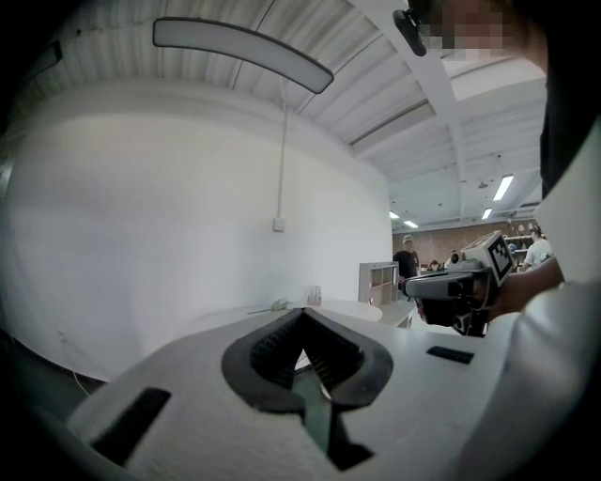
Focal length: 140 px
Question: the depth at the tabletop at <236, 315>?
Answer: 75.0 cm

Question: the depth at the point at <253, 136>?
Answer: 95.8 cm

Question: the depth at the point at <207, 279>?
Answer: 75.4 cm

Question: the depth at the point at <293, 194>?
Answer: 113.4 cm

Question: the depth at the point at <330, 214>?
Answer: 134.8 cm

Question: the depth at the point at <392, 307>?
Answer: 164.4 cm

